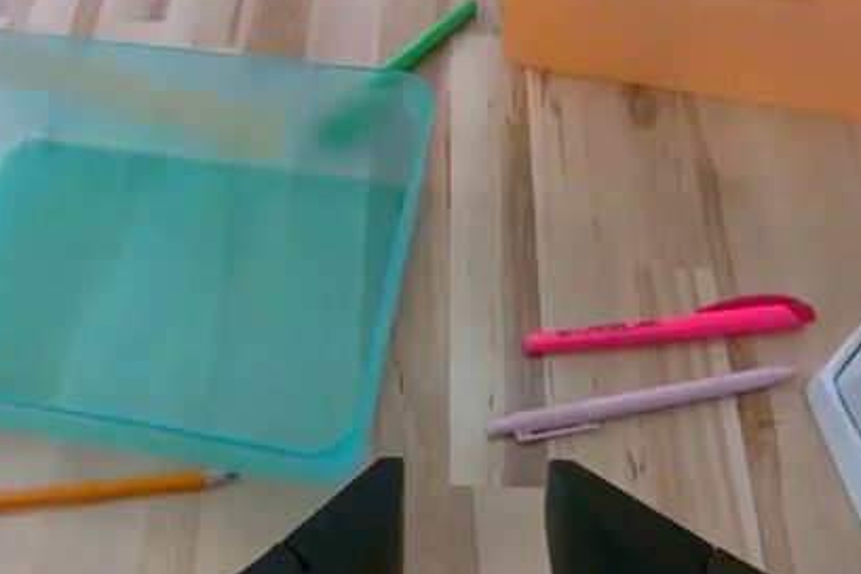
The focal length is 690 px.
- Is the pink pen at <750, 315> to be moved right or left in the image to line up with the gripper, which stays still?
= left
- So if the arm pushes the gripper 40 cm forward, do the fingertips end up past the pink pen at <750, 315> or not? True or false?
= True.
